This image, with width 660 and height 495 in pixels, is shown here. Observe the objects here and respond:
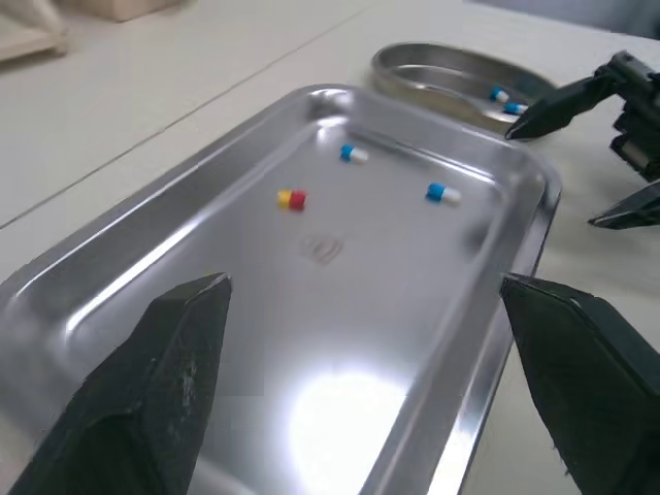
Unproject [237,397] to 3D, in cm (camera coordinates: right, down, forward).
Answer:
(-4.1, 6.4, 17.5)

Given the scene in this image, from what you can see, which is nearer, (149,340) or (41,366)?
(149,340)

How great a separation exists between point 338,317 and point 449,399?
2.59 inches

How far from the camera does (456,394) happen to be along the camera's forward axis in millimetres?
169

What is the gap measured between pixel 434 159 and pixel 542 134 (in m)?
0.08

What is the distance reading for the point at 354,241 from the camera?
0.25 m

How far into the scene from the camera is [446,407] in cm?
16.9

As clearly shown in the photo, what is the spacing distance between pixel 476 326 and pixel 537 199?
107 mm

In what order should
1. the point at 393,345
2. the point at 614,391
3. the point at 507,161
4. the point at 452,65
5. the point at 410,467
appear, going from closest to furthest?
the point at 614,391
the point at 410,467
the point at 393,345
the point at 507,161
the point at 452,65

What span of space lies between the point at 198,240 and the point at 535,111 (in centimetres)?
24.0

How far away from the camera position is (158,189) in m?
0.23

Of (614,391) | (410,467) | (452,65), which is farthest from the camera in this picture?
(452,65)

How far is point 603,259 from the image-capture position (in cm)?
25.4

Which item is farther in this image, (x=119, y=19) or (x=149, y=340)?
(x=119, y=19)

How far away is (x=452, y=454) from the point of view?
144 mm

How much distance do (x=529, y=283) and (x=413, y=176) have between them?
214 millimetres

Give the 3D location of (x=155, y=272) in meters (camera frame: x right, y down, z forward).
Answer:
(-0.096, 0.013, 0.218)

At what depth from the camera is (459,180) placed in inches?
11.69

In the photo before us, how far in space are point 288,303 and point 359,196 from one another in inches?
3.93

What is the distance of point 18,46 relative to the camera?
364mm

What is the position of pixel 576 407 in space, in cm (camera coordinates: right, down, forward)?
(4.3, 2.8, 7.2)

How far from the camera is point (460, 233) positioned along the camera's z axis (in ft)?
0.85

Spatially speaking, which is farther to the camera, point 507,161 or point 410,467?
point 507,161
